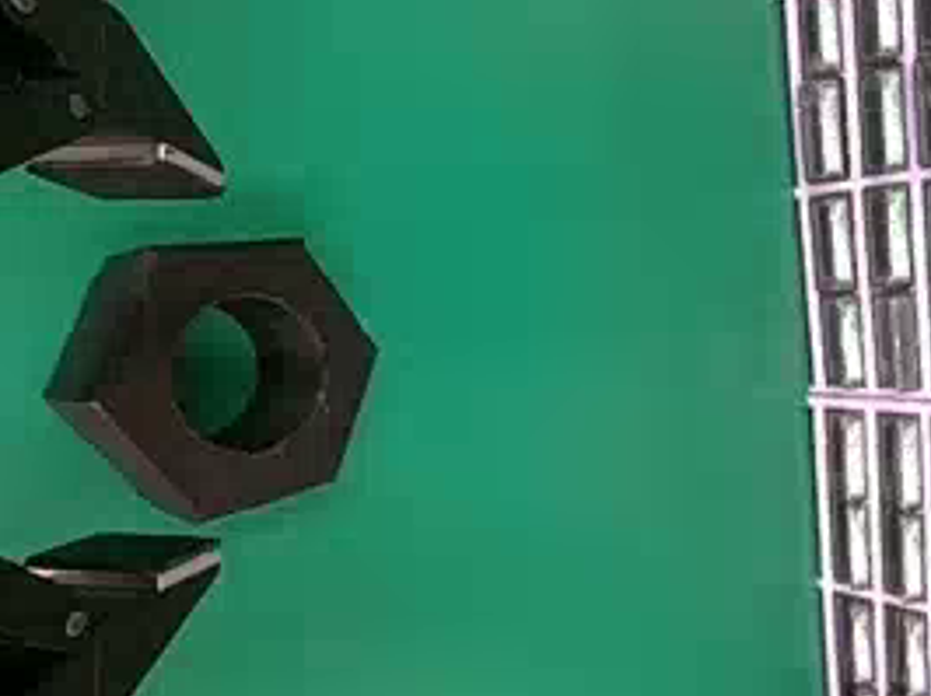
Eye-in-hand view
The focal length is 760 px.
Input: Would a 140 millimetres slot accommodate the black hexagonal nut widthwise? Yes or no?
Output: yes
Input: From where this photo was taken, how far away is the black hexagonal nut?
Output: 237 millimetres
